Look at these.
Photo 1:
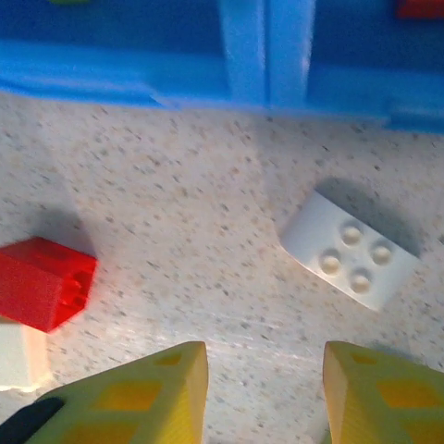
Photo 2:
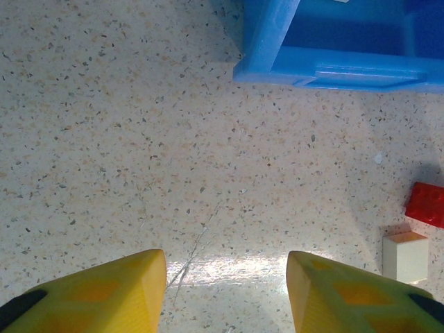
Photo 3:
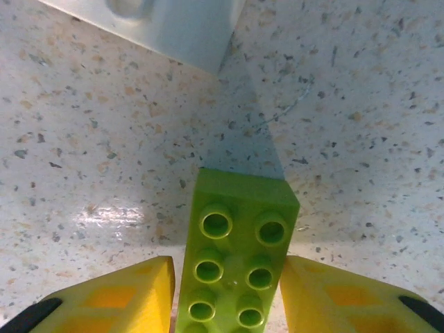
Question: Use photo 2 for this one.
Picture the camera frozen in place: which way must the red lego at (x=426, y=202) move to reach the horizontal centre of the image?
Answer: Left

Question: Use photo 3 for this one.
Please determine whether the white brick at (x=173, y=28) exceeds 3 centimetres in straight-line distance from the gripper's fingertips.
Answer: Yes

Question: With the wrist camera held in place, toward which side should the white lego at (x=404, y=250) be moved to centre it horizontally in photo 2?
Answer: Left

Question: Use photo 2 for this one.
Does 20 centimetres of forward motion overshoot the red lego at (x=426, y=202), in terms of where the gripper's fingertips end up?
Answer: Yes

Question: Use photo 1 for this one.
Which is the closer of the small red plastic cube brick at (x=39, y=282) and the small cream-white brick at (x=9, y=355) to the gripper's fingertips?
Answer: The small red plastic cube brick

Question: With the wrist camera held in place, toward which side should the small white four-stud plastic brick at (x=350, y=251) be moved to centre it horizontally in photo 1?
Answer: Left

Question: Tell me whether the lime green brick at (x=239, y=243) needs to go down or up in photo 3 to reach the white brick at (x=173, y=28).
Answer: Up

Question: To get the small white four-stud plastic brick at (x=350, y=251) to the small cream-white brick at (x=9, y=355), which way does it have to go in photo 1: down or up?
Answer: Down

